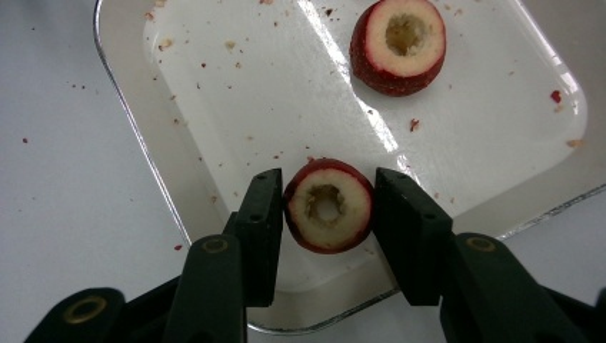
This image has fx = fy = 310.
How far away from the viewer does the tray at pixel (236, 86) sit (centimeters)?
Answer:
Roughly 12.3 centimetres from the viewpoint.
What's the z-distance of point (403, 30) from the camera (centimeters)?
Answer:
Looks like 10.0 centimetres.
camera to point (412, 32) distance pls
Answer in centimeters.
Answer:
Roughly 9.9 centimetres.
